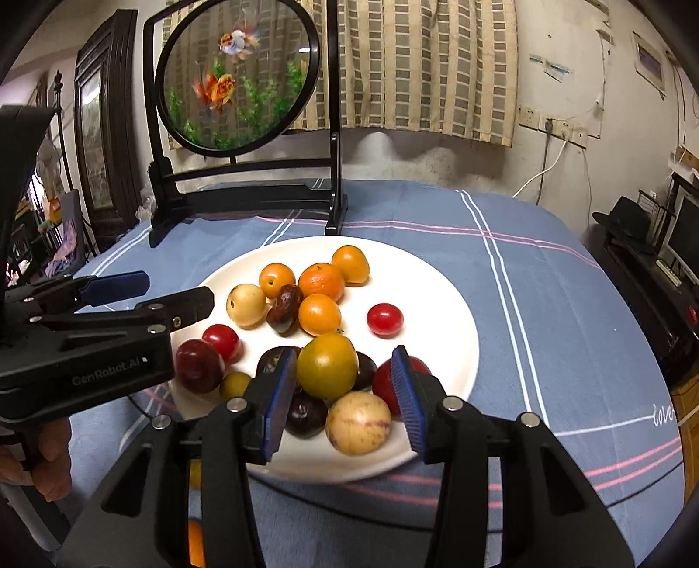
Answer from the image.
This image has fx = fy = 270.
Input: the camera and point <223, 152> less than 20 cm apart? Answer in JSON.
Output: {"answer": false}
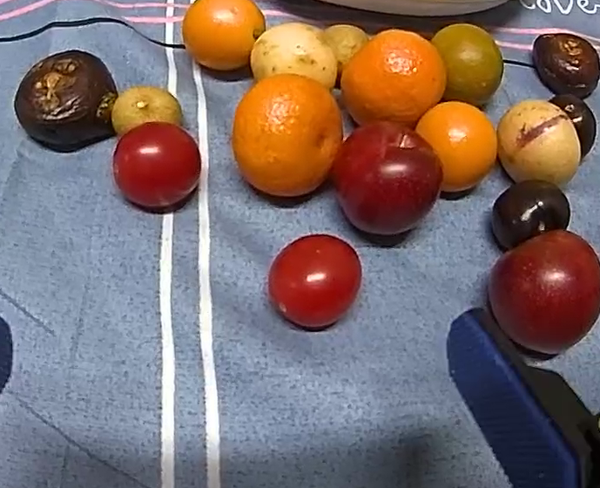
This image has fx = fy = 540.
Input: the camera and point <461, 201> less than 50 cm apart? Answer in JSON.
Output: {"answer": true}
